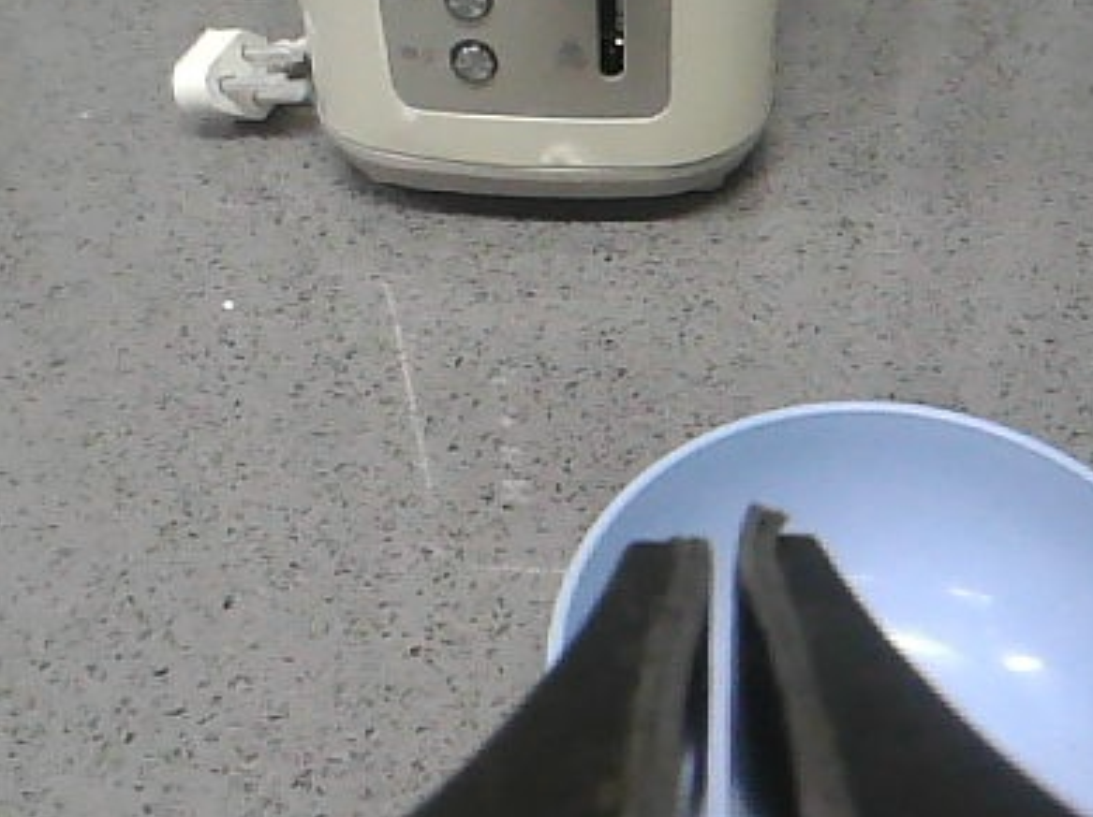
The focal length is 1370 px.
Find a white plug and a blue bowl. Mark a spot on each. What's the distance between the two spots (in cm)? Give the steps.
White plug: pixel (231, 74), depth ≈ 47.2 cm
Blue bowl: pixel (1038, 596), depth ≈ 31.2 cm
Gap in the image plane ≈ 27.9 cm
Depth gap = 47.2 - 31.2 = 16.0 cm
Distance = sqrt(gap in the image plane^2 + depth gap^2) = sqrt(27.9^2 + 16.0^2) = 32.2 cm
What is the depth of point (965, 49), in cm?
54.8
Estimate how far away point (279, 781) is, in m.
0.301
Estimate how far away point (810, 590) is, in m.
0.103
